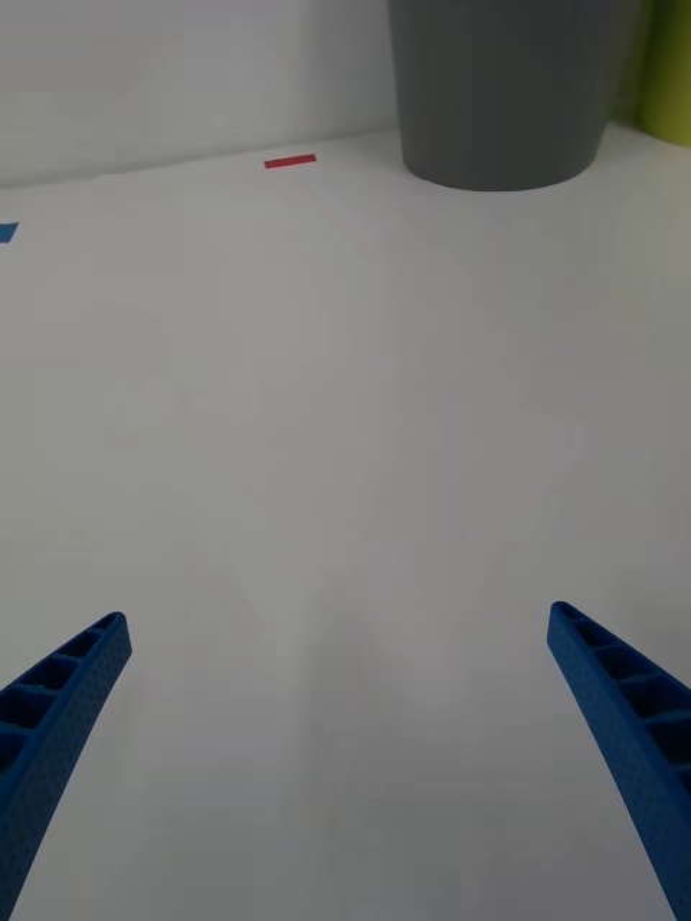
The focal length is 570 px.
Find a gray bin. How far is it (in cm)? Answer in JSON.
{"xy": [506, 87], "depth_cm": 37.1}
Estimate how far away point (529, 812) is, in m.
0.148
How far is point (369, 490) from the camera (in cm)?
23.0
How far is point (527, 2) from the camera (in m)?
0.335
